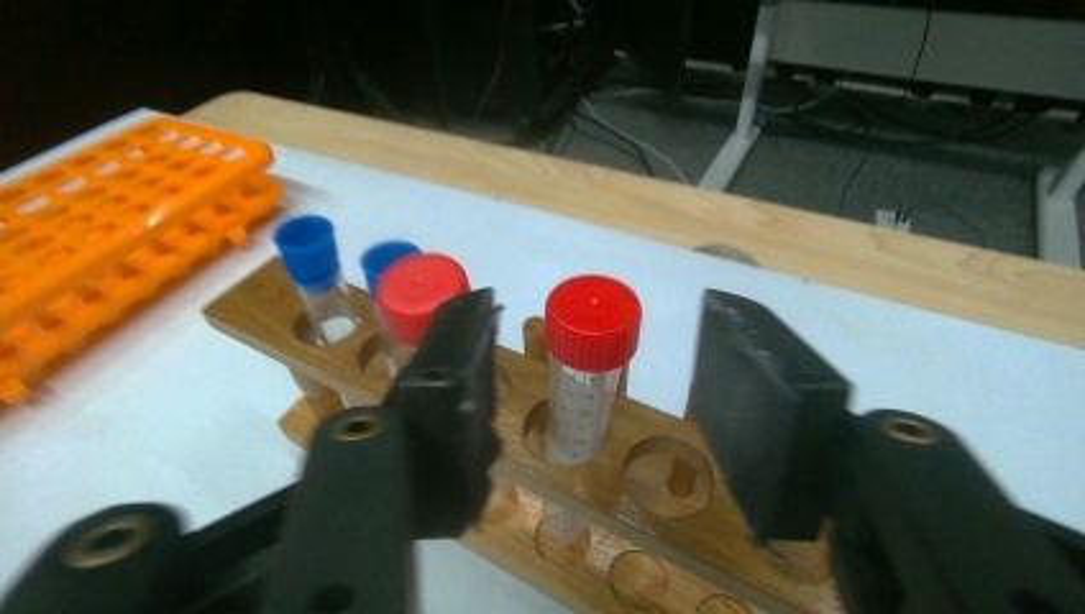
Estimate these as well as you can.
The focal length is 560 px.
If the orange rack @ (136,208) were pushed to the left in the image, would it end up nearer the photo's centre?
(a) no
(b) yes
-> a
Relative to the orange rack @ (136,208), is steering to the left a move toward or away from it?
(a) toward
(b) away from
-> a
